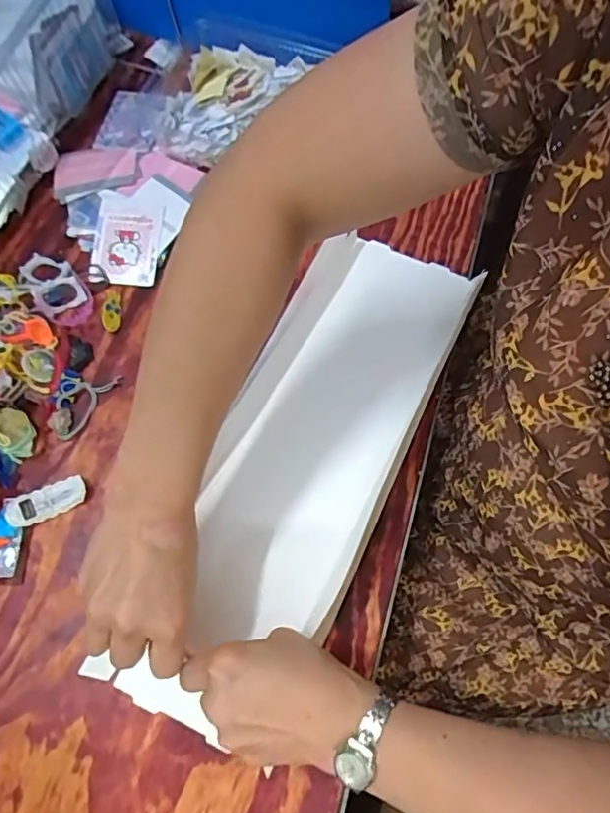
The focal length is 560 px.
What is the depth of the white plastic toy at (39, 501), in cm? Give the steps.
Edges: (4, 518), (87, 487)
Actual span ~ 7.6 cm
Span in the image = sqrt((87 - 4)**2 + (518 - 487)**2) = 89 px
Depth = focal length * actual span / span in the image = 560 * 7.6 / 89 = 47.8 cm
